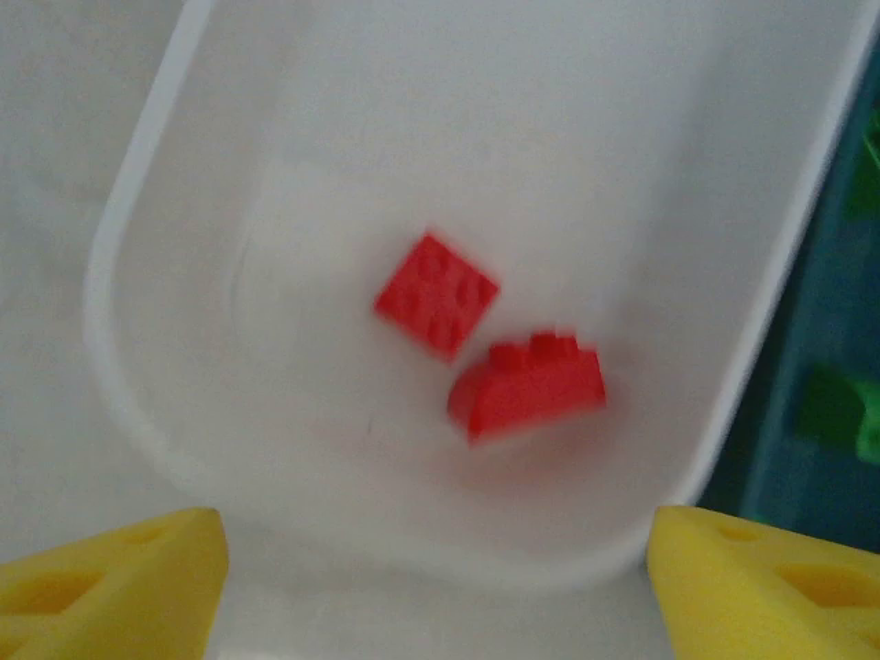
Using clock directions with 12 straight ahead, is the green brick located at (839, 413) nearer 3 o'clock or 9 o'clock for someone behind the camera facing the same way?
3 o'clock
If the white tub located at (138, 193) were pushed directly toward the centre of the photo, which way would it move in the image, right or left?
right
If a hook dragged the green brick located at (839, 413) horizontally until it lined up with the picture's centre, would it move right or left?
left
